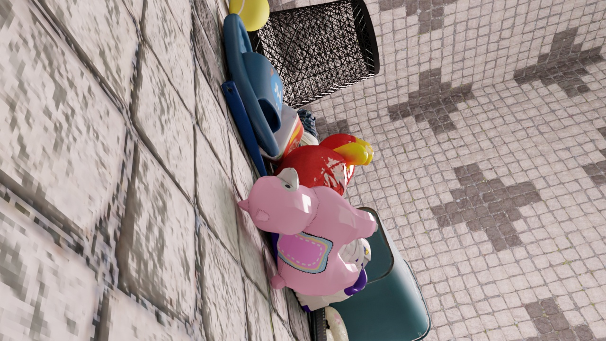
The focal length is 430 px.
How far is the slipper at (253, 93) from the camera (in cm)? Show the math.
Edge pixels: (224, 18), (279, 153)
Physical size across the line of sight ≈ 18.7 cm
Size in pixels = √((279 − 224)² + (153 − 18)²) = 146 px
Depth = focal length × physical size / size in pixels = 430 × 18.7 / 146 = 55.1 cm
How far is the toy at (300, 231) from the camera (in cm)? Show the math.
Edge pixels: (254, 224), (377, 224)
Physical size across the line of sight ≈ 12.2 cm
Size in pixels = 377 − 254 = 123 px
Depth = focal length × physical size / size in pixels = 430 × 12.2 / 123 = 42.7 cm
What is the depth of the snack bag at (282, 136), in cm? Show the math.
Edge pixels: (296, 111), (271, 161)
Physical size across the line of sight ≈ 8.3 cm
Size in pixels = √((296 − 271)² + (161 − 111)²) = 56 px
Depth = focal length × physical size / size in pixels = 430 × 8.3 / 56 = 63.7 cm
